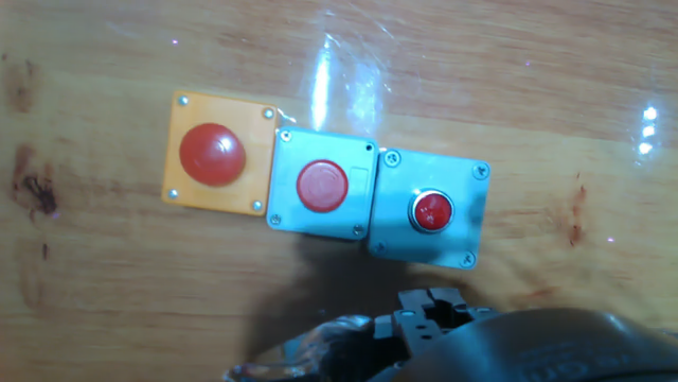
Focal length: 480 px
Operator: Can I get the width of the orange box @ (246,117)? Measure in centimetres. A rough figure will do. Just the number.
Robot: 7
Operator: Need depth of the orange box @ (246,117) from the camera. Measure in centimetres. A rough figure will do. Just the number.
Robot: 33
